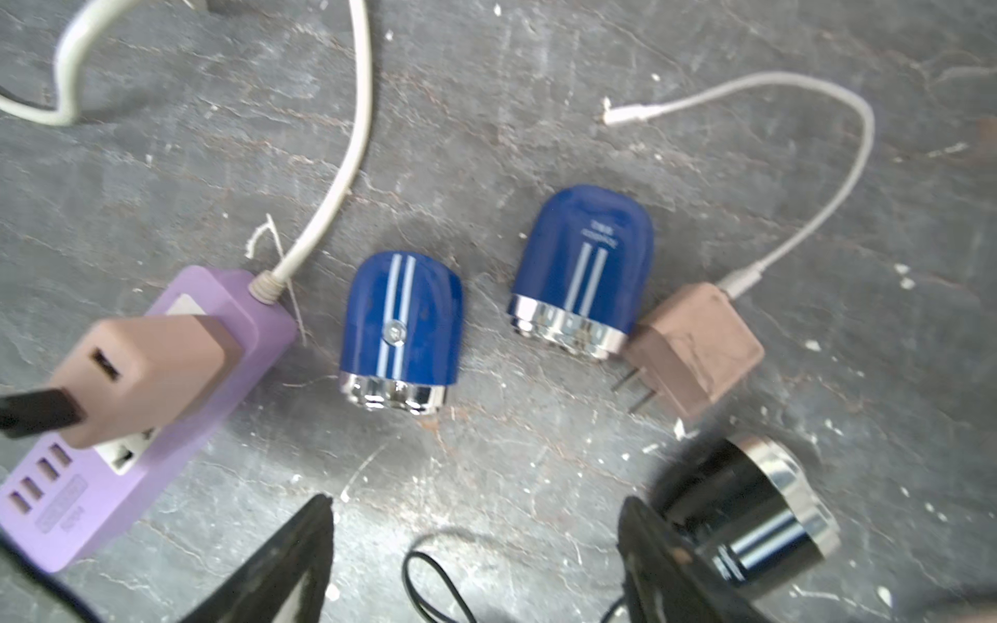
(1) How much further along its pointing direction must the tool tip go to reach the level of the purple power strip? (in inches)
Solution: 2 inches.
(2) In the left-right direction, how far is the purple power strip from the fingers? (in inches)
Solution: My estimate is 8 inches to the left.
